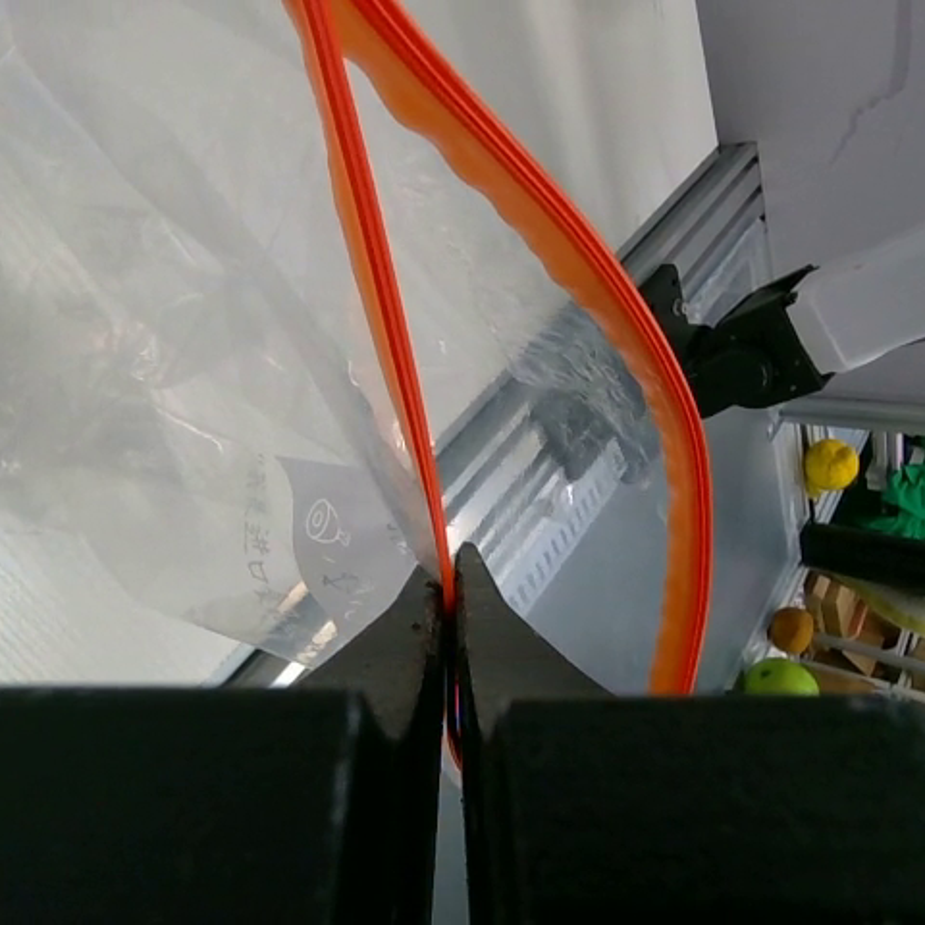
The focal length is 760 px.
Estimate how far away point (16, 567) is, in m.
0.270
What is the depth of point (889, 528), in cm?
136.0
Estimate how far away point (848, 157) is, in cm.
68.0
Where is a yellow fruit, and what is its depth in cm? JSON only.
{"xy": [829, 463], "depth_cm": 95.3}
